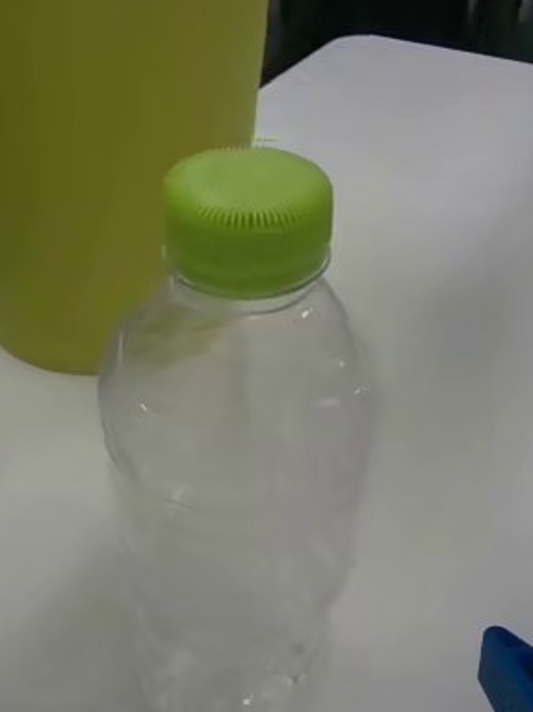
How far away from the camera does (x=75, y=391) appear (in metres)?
0.39

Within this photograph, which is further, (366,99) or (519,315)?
(366,99)

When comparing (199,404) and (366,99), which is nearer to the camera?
(199,404)

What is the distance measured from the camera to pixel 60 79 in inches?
11.43

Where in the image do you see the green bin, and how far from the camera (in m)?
[54,88], 0.292 m

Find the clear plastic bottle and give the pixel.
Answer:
(242, 476)

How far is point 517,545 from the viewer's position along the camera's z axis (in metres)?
0.32

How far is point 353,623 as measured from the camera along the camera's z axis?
28.8 cm

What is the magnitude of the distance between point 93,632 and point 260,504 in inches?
6.44

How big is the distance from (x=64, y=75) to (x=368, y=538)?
0.747 feet

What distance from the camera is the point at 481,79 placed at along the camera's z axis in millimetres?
758

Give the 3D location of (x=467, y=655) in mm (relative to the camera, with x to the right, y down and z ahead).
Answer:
(79, 117, 280)

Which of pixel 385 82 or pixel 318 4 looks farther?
pixel 318 4

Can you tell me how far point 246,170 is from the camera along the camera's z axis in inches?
5.37

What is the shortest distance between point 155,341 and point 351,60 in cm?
72.4

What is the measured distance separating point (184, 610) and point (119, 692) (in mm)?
107

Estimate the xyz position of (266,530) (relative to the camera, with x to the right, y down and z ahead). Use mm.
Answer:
(0, 39, 159)

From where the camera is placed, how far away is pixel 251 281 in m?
0.13

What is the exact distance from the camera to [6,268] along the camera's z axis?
1.182 ft
